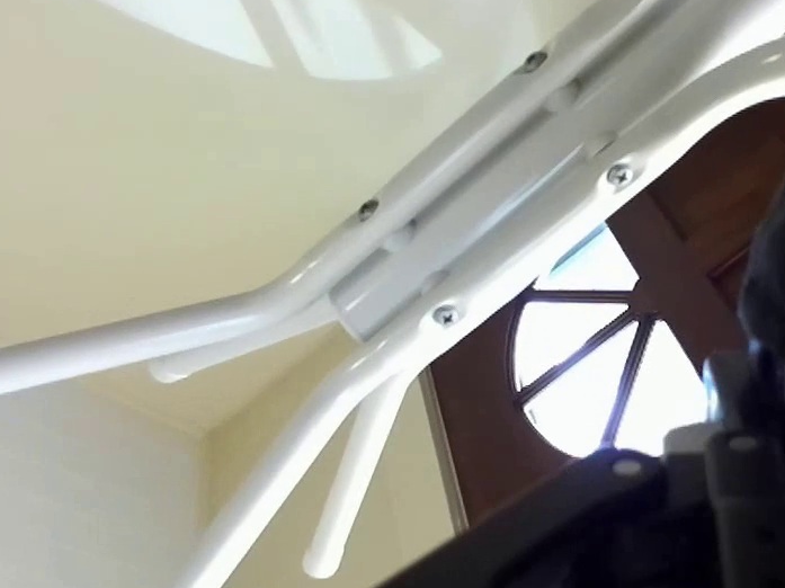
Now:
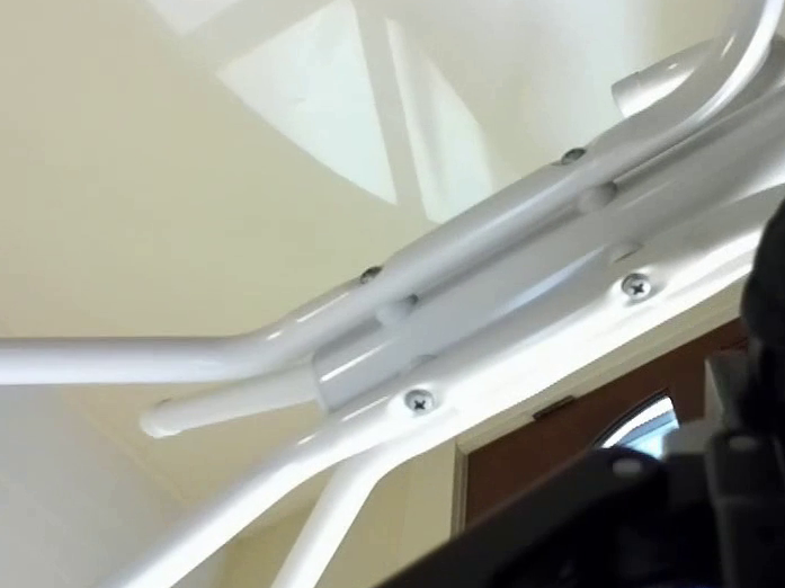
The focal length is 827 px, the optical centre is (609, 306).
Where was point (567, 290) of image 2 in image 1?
[556, 189]
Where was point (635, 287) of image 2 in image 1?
[619, 177]
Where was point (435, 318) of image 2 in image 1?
[437, 236]
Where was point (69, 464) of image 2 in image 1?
[14, 399]
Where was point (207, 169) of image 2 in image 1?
[55, 67]
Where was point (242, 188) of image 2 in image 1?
[101, 81]
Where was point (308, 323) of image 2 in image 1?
[320, 265]
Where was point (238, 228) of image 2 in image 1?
[110, 125]
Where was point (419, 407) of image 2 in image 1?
[447, 320]
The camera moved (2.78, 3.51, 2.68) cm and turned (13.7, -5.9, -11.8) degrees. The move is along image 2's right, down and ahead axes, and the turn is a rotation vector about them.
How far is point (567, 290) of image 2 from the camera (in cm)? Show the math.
Same point in image 1: (556, 189)
Lens distortion: small
Without the rotation = (556, 189) rotated by (-13.7, 5.9, 11.8) degrees = (646, 387)
Shift in y = 387 - 290 = 97 px
Pixels from centre = 387 - 306 = 81 px
Depth = (focal length · move down - pixels from centre · move ahead) / shift = (827 · 3.51 - 81 · 2.68) / 97 = (2902.77 - 217.08) / 97 = 2685.69 / 97 = 27.7 cm
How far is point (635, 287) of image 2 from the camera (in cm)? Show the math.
Same point in image 1: (619, 177)
Lens distortion: small
Without the rotation = (619, 177) rotated by (-13.7, 5.9, 11.8) degrees = (710, 388)
Shift in y = 388 - 287 = 101 px
Pixels from centre = 388 - 306 = 82 px
Depth = (focal length · move down - pixels from centre · move ahead) / shift = (827 · 3.51 - 82 · 2.68) / 101 = (2902.77 - 219.76) / 101 = 2683.01 / 101 = 26.6 cm
